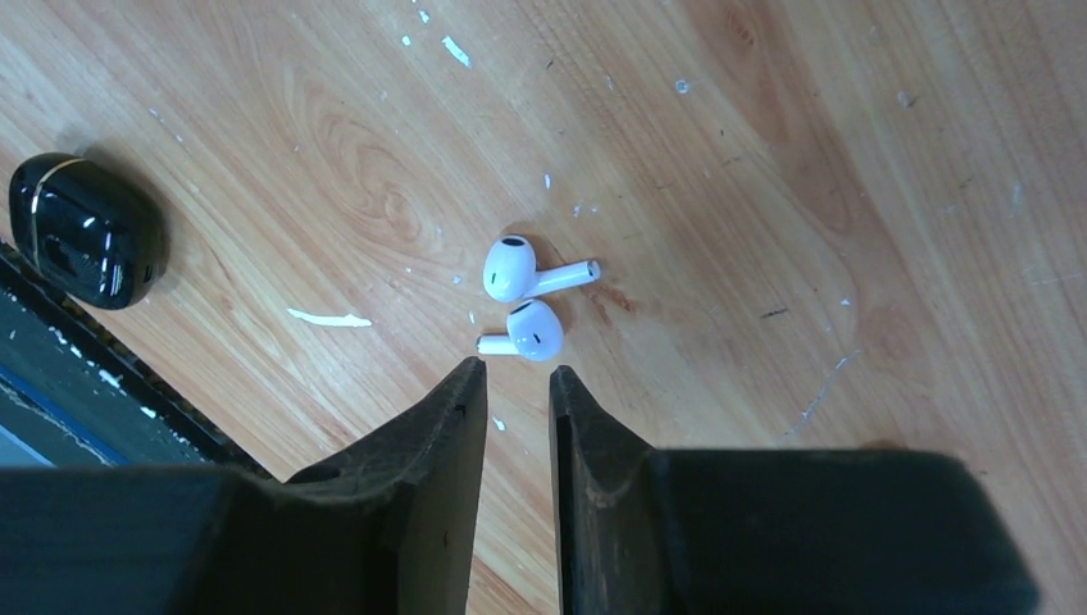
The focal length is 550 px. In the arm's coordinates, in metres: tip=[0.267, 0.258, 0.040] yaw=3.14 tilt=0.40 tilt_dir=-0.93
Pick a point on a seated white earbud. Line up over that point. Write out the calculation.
Seated white earbud: pixel (533, 340)
Going straight down, the gripper lands at: (531, 338)
Error right in the image ≈ 0.001 m
Error up in the image ≈ -0.001 m
Image right, in the arm's axes = (cos(yaw), sin(yaw)) = (cos(3.14), sin(3.14)) = (-1.000, 0.002)
Image up, in the arm's axes = (-sin(yaw), cos(yaw)) = (-0.002, -1.000)
Move = error right × image right + error up × image up = 0.001 × (-1.000, 0.002) + (-0.001) × (-0.002, -1.000) = (-0.001, 0.001) m
Target = tip + move = (0.267, 0.258) + (-0.001, 0.001) = (0.266, 0.259) m
Distance to move = √((-0.001)² + 0.001²) = 0.001 m
Lined up before the move (within 0.02 m)? 0.001 < 0.02, so yes
